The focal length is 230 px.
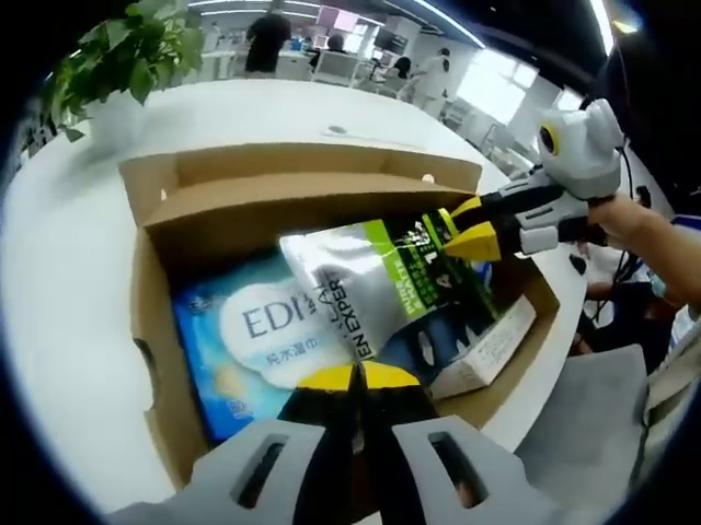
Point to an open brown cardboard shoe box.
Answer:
(151, 317)

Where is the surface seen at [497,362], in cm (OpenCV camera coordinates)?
(9.6, 7.1, 12.9)

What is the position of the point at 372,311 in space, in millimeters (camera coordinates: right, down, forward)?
(8, 30, 137)

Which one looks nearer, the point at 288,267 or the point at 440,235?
the point at 288,267

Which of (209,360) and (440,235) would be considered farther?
(440,235)

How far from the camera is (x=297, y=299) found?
14.1 cm

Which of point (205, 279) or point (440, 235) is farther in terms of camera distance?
point (440, 235)

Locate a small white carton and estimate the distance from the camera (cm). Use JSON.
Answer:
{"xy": [487, 345], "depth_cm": 13.7}

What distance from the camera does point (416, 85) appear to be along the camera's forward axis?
2683mm

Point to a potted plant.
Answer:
(121, 66)

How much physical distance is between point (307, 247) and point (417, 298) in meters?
0.08

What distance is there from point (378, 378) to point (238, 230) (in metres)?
0.11

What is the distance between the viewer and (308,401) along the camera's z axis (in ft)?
0.24

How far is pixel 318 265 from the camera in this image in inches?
5.31

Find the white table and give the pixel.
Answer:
(66,272)

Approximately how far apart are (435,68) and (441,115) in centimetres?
145.2

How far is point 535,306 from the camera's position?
181mm

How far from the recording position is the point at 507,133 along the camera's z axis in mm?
3514

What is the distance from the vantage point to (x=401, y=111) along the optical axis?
2.603 ft

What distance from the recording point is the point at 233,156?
0.21m

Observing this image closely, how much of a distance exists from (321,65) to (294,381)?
2.76 metres
